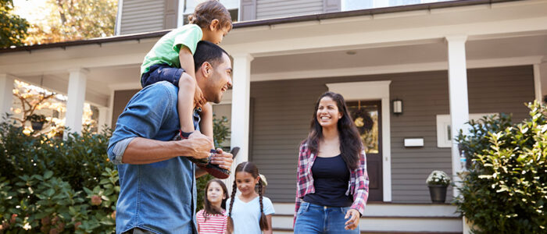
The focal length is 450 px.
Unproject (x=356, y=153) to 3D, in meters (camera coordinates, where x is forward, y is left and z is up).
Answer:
(2.94, -0.54, -0.24)

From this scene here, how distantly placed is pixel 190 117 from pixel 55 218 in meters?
4.78

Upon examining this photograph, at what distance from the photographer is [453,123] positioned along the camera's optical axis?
19.5ft

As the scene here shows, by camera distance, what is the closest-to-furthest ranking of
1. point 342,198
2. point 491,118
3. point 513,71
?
point 342,198 → point 491,118 → point 513,71

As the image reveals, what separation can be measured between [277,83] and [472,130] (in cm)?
449

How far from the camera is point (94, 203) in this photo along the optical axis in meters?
5.25

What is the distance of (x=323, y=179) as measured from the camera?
2.94m

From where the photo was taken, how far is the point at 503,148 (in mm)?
5004

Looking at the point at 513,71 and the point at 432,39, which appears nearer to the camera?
the point at 432,39

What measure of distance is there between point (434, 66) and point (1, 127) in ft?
25.4

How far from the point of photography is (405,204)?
250 inches

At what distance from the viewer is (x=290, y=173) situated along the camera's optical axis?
8.80 meters

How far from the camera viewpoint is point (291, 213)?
6918mm

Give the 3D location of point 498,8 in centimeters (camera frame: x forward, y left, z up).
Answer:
(579, -290, 140)

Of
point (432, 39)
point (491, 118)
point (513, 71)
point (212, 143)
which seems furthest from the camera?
point (513, 71)

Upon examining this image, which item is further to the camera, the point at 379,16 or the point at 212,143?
the point at 379,16

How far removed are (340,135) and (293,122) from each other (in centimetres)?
582

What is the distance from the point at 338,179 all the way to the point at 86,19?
62.3 ft

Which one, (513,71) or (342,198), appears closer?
(342,198)

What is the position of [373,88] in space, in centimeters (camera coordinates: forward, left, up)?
(848, -189, 54)

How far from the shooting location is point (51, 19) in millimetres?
18828

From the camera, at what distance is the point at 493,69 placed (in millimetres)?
7992

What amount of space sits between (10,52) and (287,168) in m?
5.57
